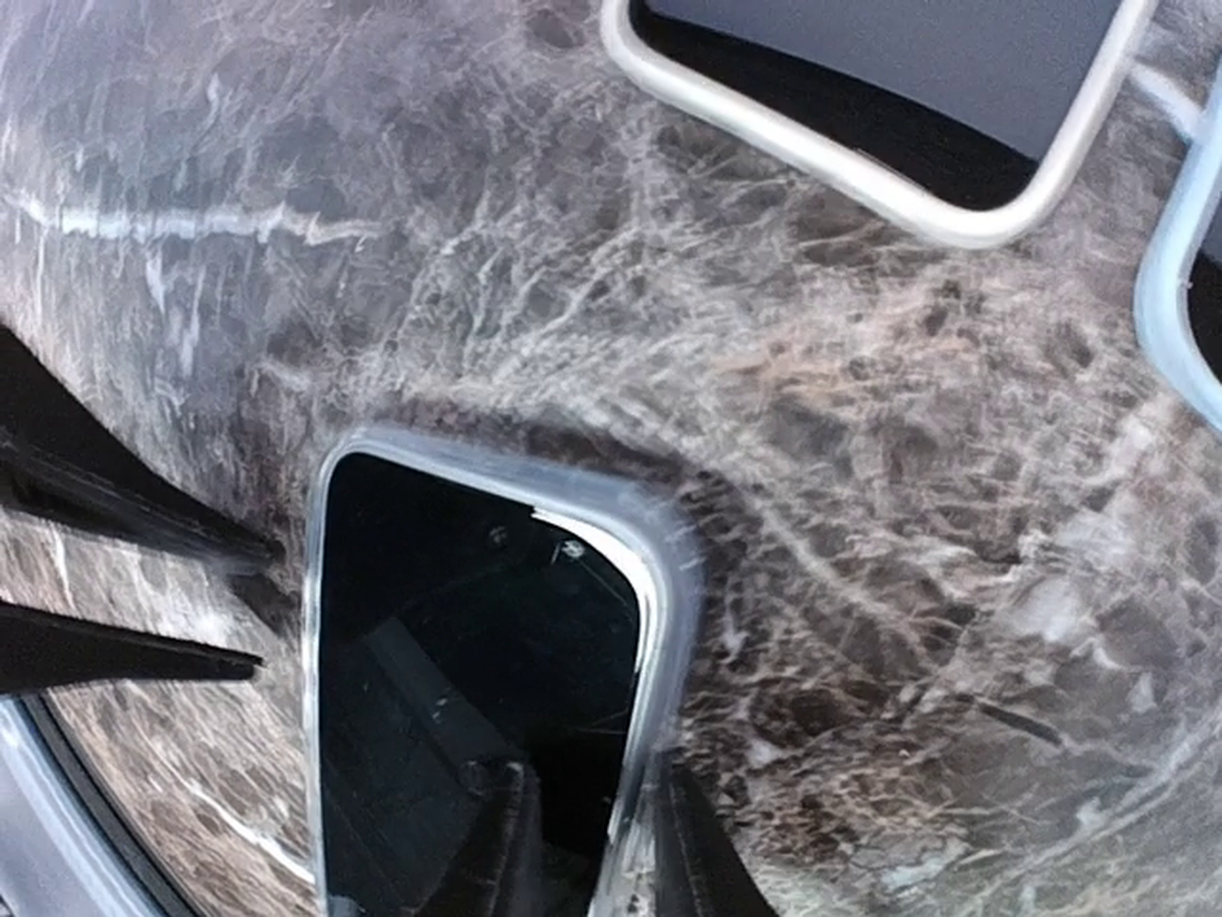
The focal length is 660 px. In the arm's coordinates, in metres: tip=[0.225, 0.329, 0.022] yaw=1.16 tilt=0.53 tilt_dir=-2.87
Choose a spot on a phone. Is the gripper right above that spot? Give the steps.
Phone: pixel (503, 602)
Going straight down, the gripper lands at: (611, 771)
Offset right in the image ~ -0.019 m
Offset up in the image ~ 0.028 m
Image right, in the arm's axes = (cos(yaw), sin(yaw)) = (cos(1.16), sin(1.16)) = (0.399, 0.917)
Image up, in the arm's axes = (-sin(yaw), cos(yaw)) = (-0.917, 0.399)
Move = offset right * image right + offset up * image up = -0.019 * (0.399, 0.917) + 0.028 * (-0.917, 0.399) = (-0.033, -0.006) m
New position = tip + move = (0.225, 0.329) + (-0.033, -0.006) = (0.192, 0.323) m
Distance to move = sqrt((-0.033)**2 + (-0.006)**2) = 0.034 m
Lined up (within 0.02 m)? 0.034 >= 0.02, so no
